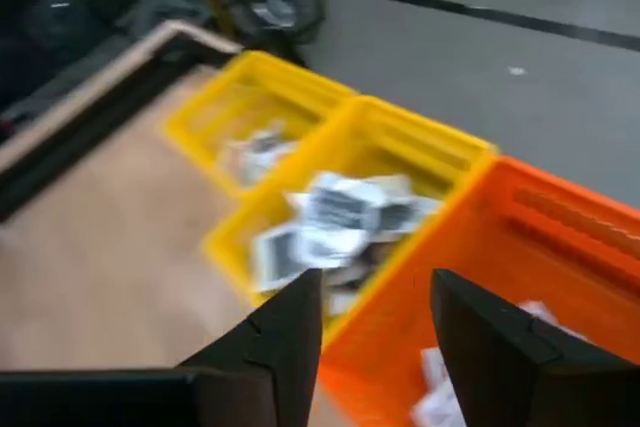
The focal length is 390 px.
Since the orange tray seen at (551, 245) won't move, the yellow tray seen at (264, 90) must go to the right in the image to meet it.
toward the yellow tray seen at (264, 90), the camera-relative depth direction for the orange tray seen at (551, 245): farther
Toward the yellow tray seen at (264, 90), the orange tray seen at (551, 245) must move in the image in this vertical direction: up.
